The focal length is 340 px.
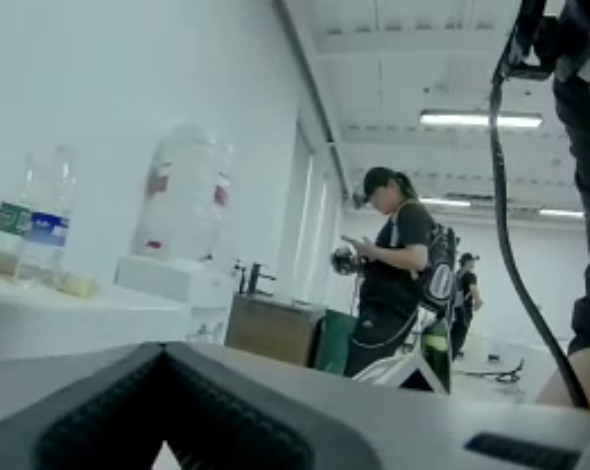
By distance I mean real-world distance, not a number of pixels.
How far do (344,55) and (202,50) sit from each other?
1.887m

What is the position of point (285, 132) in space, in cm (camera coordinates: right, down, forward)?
(-4.4, -78.6, 261.1)

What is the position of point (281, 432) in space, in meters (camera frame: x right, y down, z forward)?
(-0.001, 0.042, 0.072)

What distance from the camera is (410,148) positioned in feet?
14.025

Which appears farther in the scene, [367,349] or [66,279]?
[367,349]

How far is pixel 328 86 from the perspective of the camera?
3513 mm

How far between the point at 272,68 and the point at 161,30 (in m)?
1.340

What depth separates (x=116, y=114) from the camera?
0.870m

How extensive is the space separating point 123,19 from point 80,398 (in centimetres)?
114.3

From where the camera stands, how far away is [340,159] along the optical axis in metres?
4.231

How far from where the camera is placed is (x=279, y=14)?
2387 millimetres

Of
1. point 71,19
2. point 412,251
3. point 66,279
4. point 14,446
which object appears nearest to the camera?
point 14,446

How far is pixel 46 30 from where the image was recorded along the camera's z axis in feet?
1.874

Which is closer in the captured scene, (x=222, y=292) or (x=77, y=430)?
(x=77, y=430)

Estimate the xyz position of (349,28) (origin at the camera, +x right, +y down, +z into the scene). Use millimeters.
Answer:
(571, -1739, 2750)

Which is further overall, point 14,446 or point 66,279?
point 66,279

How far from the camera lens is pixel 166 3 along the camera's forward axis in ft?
3.383

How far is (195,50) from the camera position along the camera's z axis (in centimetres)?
126.6

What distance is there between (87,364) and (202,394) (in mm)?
33

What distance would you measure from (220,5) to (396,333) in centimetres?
184.0

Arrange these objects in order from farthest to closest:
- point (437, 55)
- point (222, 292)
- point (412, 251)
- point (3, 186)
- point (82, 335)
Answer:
point (437, 55), point (412, 251), point (222, 292), point (3, 186), point (82, 335)

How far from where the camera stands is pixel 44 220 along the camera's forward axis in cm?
38.3

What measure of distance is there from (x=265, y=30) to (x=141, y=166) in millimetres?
1620
